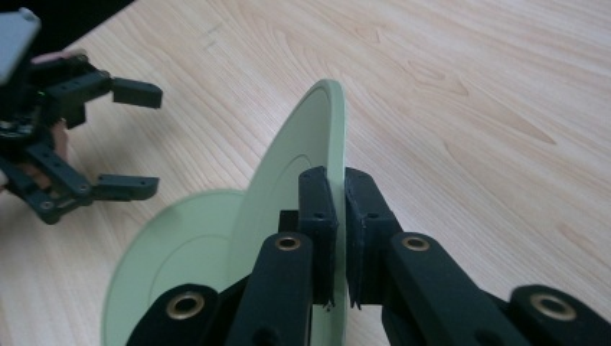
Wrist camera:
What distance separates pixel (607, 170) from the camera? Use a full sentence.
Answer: The camera's distance to pixel (607, 170) comes out to 21.2 cm.
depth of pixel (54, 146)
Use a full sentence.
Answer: In camera coordinates, pixel (54, 146) has a depth of 22.5 cm.
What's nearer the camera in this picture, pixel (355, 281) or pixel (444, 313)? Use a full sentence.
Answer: Between pixel (444, 313) and pixel (355, 281), the nearer to the camera turns out to be pixel (444, 313).
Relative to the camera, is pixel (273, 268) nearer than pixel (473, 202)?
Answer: yes
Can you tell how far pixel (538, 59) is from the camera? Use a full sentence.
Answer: Seen from the camera, pixel (538, 59) lies at a depth of 26.1 cm.
